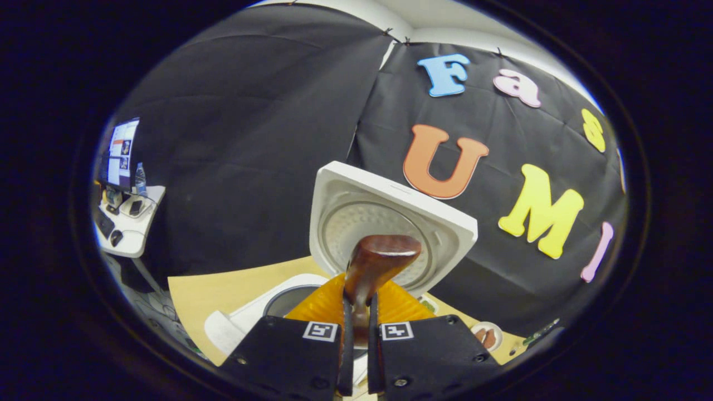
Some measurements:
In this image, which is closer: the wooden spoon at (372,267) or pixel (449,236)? The wooden spoon at (372,267)
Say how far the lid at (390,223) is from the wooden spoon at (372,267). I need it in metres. 0.129 metres
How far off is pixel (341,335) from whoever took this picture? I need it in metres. 0.060 metres
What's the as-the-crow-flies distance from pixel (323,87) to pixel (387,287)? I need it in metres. 0.890 metres
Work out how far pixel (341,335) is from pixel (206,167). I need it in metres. 0.929 metres
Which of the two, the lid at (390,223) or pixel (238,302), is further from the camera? Pixel (238,302)
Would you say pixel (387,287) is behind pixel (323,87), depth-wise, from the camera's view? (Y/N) N
